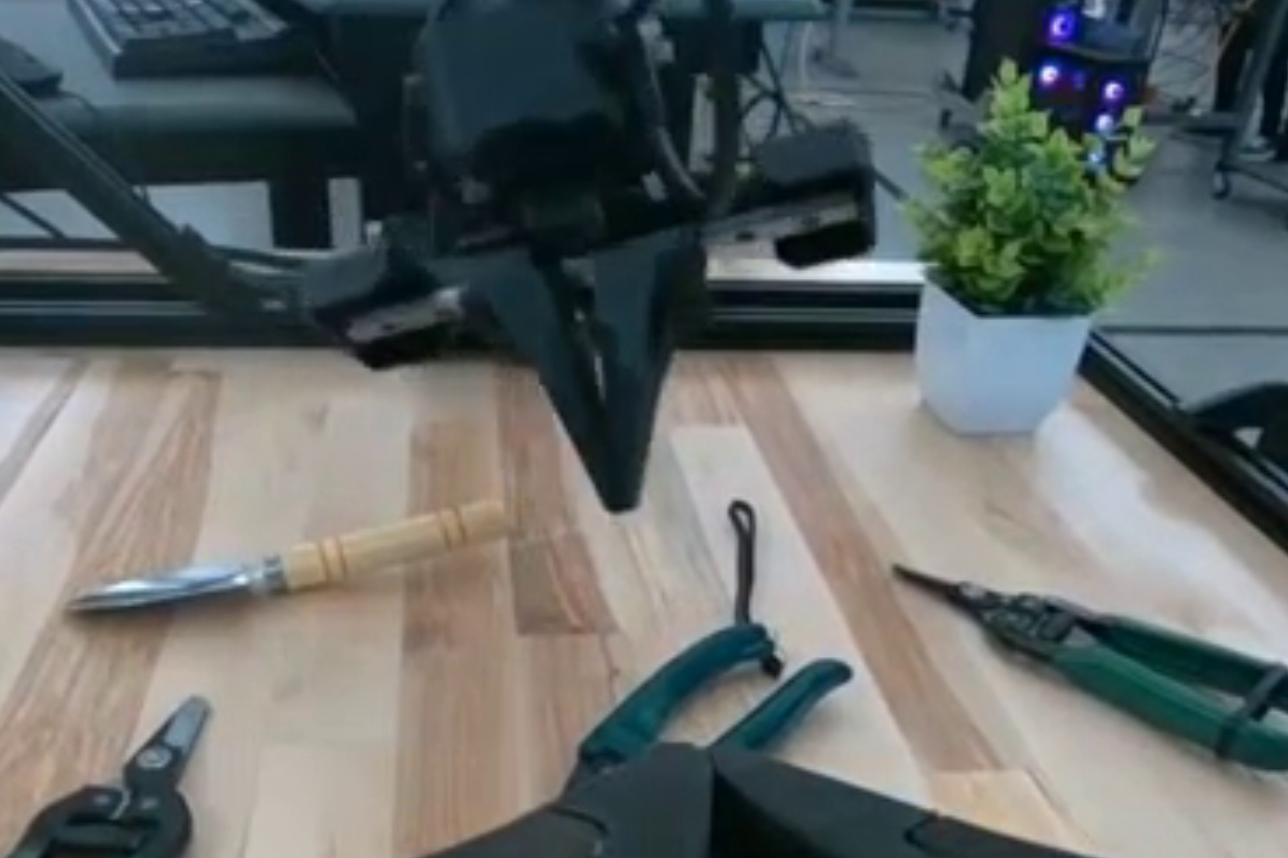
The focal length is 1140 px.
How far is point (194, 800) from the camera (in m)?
0.354
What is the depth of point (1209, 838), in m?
0.365
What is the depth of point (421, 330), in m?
0.396
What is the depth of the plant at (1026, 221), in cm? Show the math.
Real size ≈ 9.4 cm
Opposite edges: (1021, 312), (1033, 106)
Apparent size = √((1033 − 1021)² + (312 − 106)²) = 206 px
Distance from the camera = focal length × real size ÷ apparent size = 1140 × 9.4 ÷ 206 = 52.0 cm
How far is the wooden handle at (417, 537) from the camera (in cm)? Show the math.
Real size ≈ 9.2 cm
Opposite edges: (285, 571), (505, 516)
Apparent size = √((505 − 285)² + (571 − 516)²) = 227 px
Distance from the camera = focal length × real size ÷ apparent size = 1140 × 9.2 ÷ 227 = 46.2 cm
